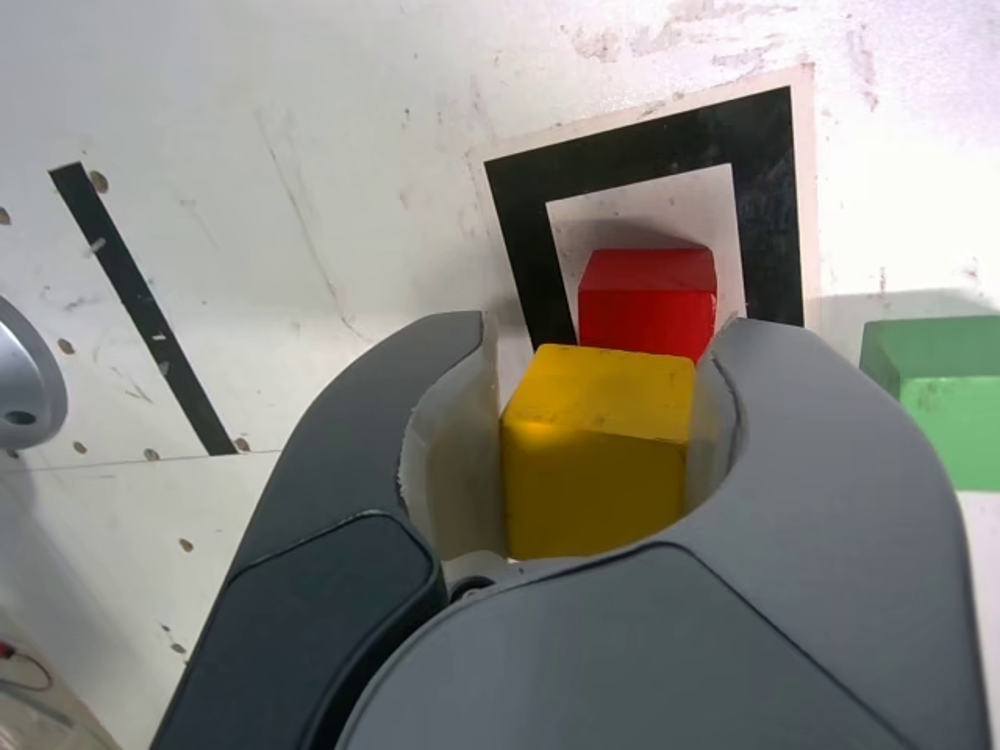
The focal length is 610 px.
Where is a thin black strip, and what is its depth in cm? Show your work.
Location: (138, 305)
Opposite edges: (63, 167), (222, 454)
Span in the image = √((222 - 63)² + (454 - 167)²) = 328 px
True span ≈ 14.9 cm
Depth = focal length · true span / span in the image = 610 · 14.9 / 328 = 27.7 cm
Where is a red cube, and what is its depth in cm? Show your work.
Location: (647, 302)
Opposite edges: (577, 303), (716, 303)
Span in the image = 716 - 577 = 139 px
True span ≈ 4.0 cm
Depth = focal length · true span / span in the image = 610 · 4.0 / 139 = 17.6 cm
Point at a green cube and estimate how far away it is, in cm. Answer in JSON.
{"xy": [941, 382], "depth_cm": 17.1}
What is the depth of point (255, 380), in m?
0.288
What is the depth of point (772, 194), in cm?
19.3
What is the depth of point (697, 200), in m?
0.200
